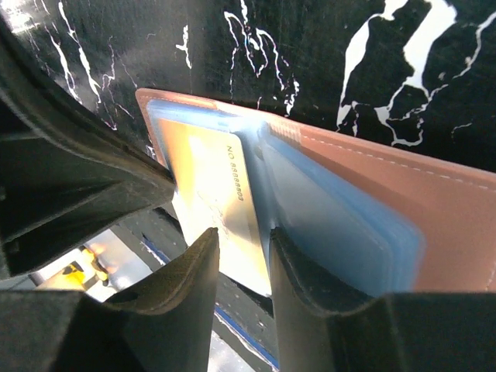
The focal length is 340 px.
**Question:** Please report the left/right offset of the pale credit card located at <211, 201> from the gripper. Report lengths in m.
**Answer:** Left 0.015 meters.

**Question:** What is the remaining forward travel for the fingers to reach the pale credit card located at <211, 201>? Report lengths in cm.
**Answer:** 1.7 centimeters.

